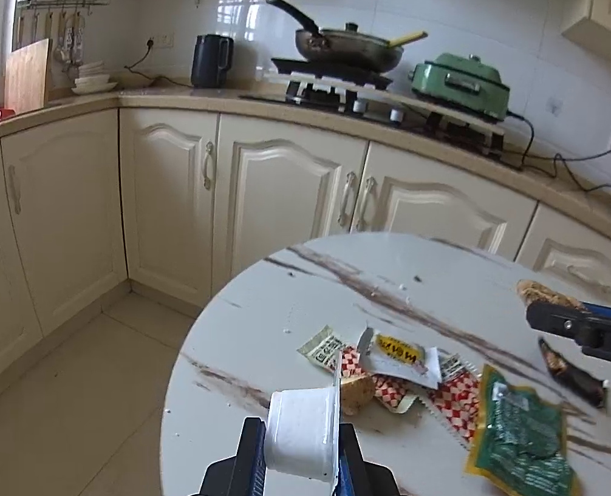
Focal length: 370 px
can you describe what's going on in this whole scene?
it's a kitchen with cream cabinets and a round, marble-patterned table littered with wrappers and crumbs. a gripper at the bottom has a white object between its jaws, and another dark tool reaches in from the right. a pan and a green cooker sit up on the counter at the back.
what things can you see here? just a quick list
table, wrappers, green packet, cabinets, pan, stove, green cooker, black kettle, bowls, cutting board
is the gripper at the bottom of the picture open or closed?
it looks closed around a white object.
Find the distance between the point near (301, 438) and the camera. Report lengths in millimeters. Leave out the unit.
107
